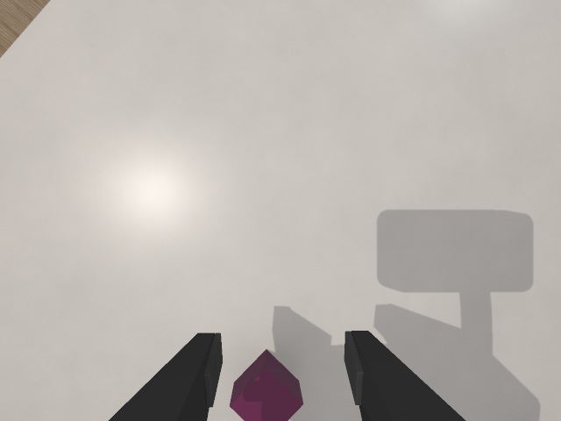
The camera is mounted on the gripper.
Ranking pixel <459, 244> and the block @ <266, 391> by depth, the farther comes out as pixel <459, 244>.
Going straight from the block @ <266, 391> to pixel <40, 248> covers 16.8 cm.
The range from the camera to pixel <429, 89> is 24.8 cm.
